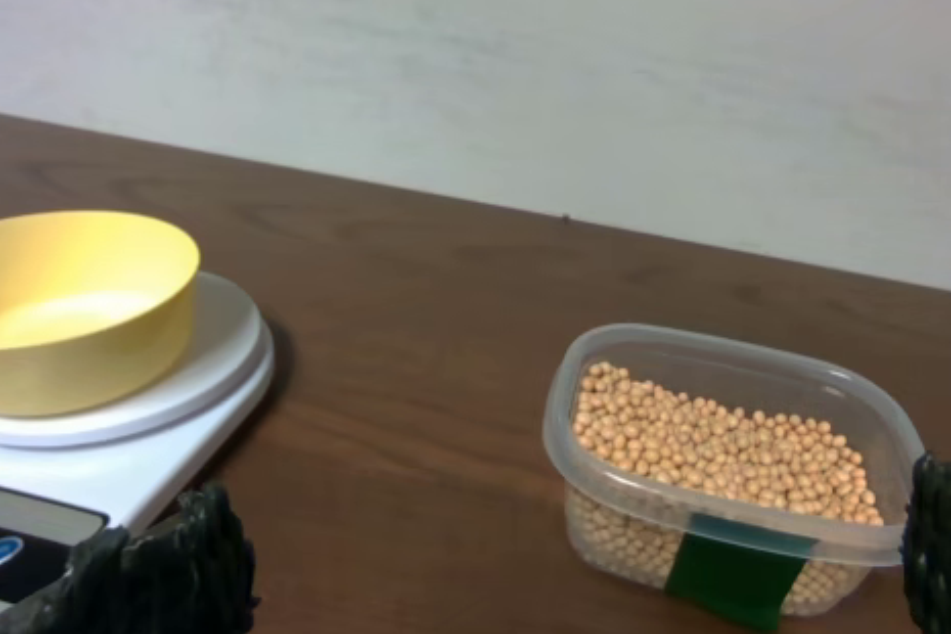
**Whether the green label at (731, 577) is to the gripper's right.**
Yes.

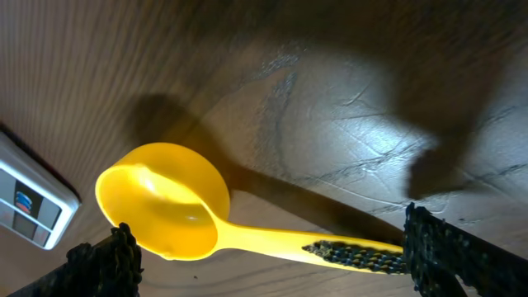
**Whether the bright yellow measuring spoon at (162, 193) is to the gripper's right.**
No.

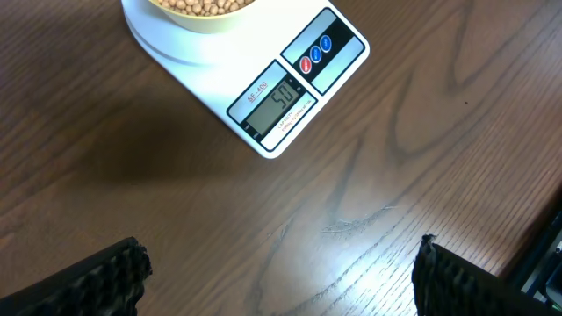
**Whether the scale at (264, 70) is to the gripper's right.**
No.

